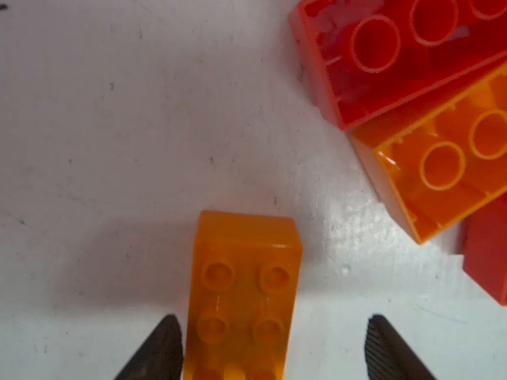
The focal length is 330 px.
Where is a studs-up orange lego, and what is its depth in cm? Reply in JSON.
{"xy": [249, 249], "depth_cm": 9.3}
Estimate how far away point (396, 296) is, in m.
0.126
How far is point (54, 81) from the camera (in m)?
0.097
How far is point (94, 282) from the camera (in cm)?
11.2
